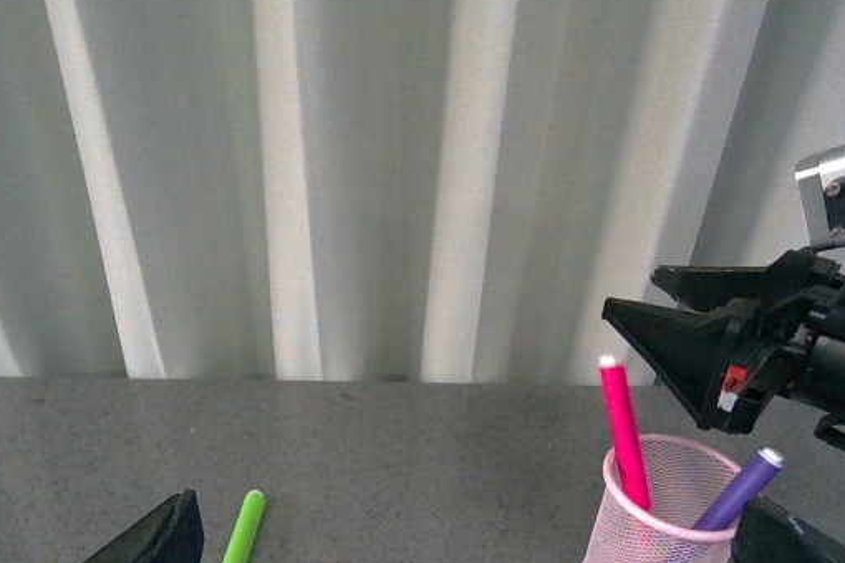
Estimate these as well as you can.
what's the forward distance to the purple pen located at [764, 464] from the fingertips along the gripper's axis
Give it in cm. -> Roughly 20.7 centimeters
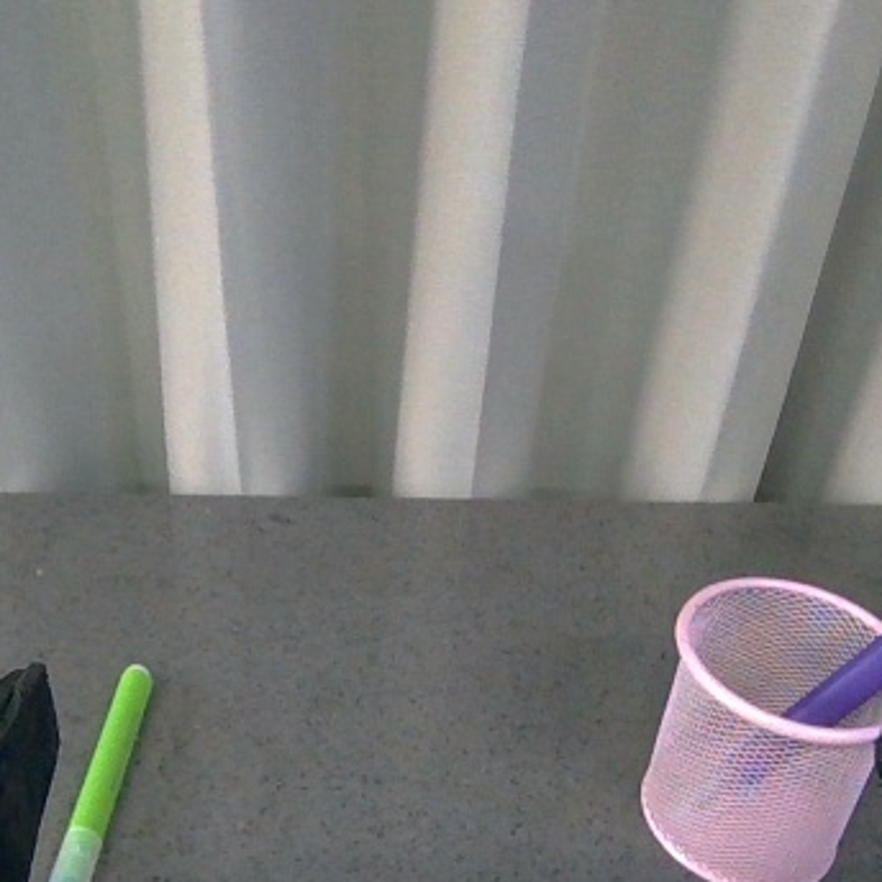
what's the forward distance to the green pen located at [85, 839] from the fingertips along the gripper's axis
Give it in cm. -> Roughly 20.6 centimeters
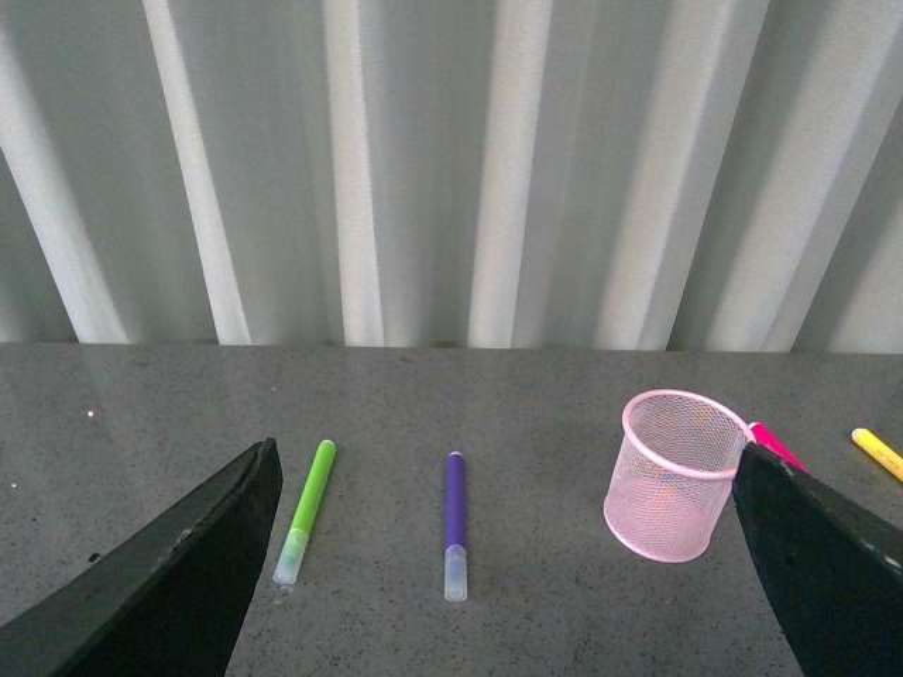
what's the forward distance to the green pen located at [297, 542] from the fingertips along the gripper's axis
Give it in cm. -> Roughly 20.3 centimeters
